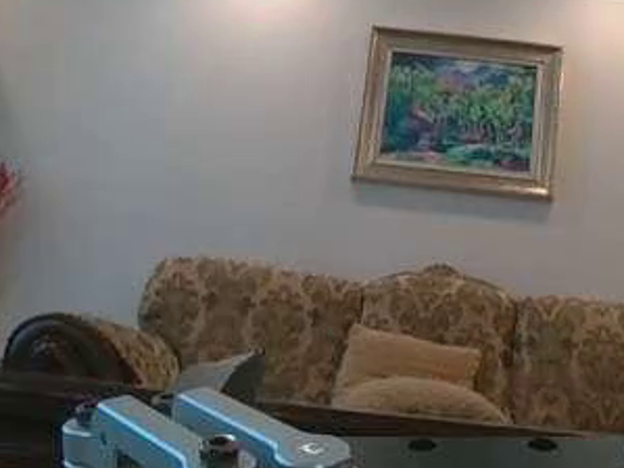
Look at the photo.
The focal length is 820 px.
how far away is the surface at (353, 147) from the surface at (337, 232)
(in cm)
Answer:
Approximately 35.5 cm.
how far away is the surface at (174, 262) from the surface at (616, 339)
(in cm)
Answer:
Approximately 154.5 cm.
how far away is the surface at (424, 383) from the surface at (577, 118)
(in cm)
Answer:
Approximately 148.8 cm.
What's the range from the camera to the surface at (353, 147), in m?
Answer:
Approximately 3.269 m.
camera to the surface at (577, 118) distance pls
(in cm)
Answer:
Approximately 319.7 cm.
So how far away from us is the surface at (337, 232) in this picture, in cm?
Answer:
Approximately 319.9 cm.
